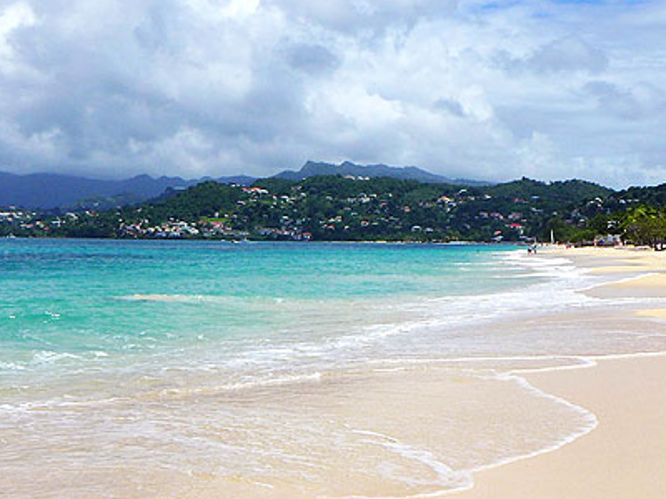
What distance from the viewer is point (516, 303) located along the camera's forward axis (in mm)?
22716

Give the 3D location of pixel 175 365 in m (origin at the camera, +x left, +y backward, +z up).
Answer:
(2.27, -12.29, -1.72)

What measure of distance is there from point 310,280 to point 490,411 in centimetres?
3200

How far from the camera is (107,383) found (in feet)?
35.4

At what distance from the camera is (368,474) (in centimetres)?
583

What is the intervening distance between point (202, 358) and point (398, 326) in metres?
5.18

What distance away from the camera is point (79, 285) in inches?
1415

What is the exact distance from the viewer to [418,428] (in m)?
7.28

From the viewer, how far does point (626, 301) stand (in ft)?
70.7

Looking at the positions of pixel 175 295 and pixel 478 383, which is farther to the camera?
pixel 175 295

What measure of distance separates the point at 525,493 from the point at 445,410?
9.41 feet

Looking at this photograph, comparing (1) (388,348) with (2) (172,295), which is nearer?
(1) (388,348)

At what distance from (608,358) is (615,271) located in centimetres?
3499

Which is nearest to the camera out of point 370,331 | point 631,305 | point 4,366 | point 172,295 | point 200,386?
point 200,386

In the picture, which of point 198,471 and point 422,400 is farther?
point 422,400

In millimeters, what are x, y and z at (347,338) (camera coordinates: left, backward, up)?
(-306, -15006, -1661)

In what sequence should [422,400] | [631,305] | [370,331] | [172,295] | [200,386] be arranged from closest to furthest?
[422,400] → [200,386] → [370,331] → [631,305] → [172,295]

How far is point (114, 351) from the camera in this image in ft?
46.2

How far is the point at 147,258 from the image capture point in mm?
78660

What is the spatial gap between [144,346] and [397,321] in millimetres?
5813

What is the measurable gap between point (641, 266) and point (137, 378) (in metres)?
44.0

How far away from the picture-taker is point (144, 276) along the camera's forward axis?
4359cm

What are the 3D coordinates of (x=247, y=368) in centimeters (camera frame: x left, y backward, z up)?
(117, -1166, -170)
